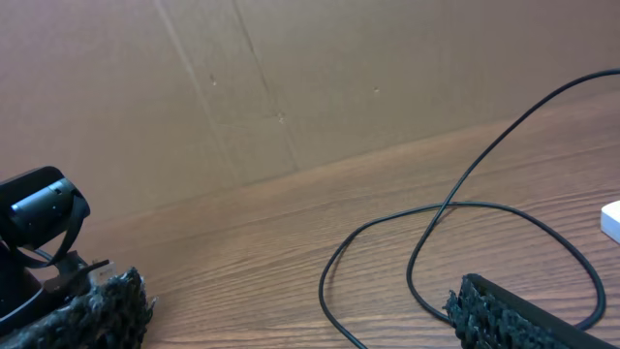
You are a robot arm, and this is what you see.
Looking at the gripper, is the socket located at (612, 222) off to its left or its right? Tell me briefly. -> It's right for the socket located at (612, 222).
how far forward along the tool axis is the socket located at (612, 222) relative to the finger tips
Tell me briefly. -> The socket located at (612, 222): 16.5 centimetres.
